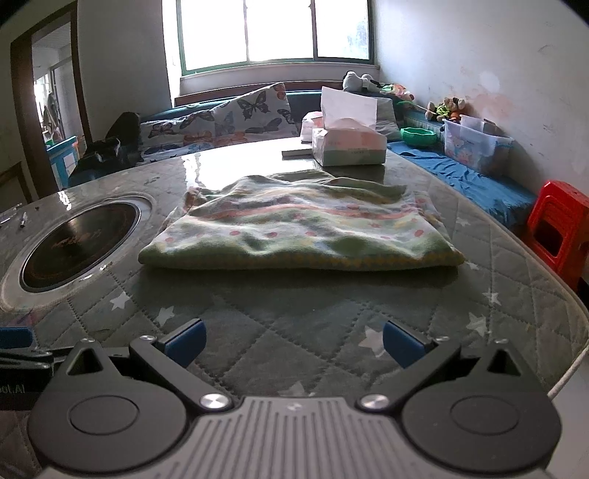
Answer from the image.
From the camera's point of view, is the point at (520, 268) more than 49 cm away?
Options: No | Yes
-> No
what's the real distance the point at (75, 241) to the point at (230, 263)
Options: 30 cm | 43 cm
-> 30 cm
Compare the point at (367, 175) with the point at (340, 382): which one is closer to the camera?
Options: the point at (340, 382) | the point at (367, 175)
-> the point at (340, 382)
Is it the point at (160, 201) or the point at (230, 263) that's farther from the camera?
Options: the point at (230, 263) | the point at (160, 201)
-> the point at (160, 201)
